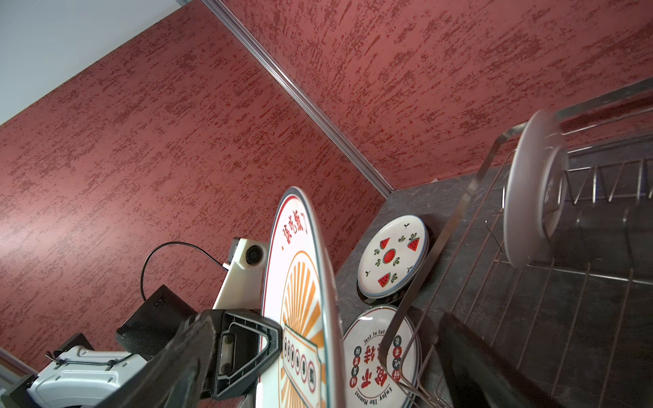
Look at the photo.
Operator: Camera view: the dish rack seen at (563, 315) left or right of the gripper?
Robot: right
Operator: I want to know how far the dish rack is from the camera.
Robot: approximately 26.1 centimetres
